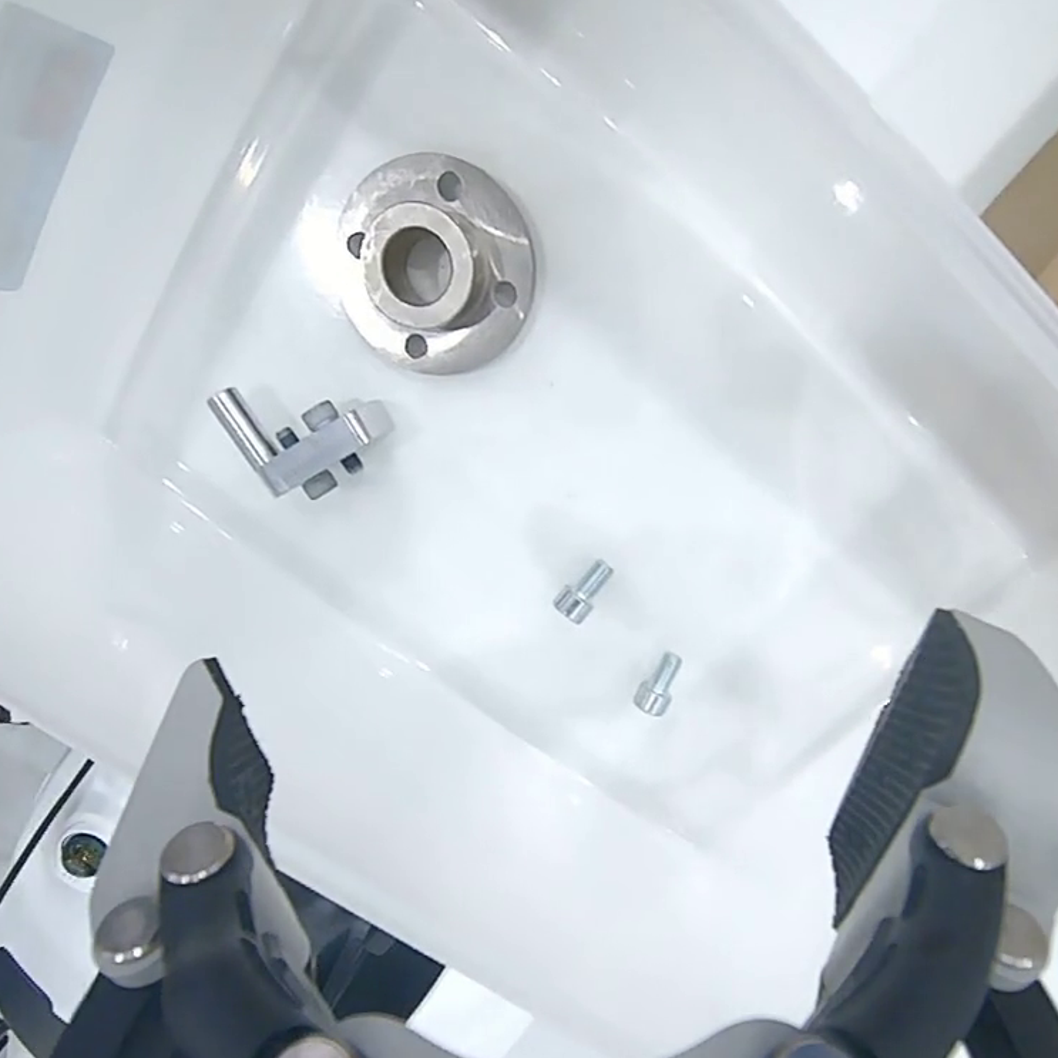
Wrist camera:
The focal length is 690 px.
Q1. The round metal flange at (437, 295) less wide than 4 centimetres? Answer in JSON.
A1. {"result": false}

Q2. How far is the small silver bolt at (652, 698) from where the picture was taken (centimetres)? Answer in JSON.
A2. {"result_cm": 25.9}

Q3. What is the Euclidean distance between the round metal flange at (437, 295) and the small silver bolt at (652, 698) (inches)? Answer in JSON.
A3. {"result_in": 6.2}

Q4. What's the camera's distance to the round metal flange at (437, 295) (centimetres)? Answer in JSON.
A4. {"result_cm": 19.3}

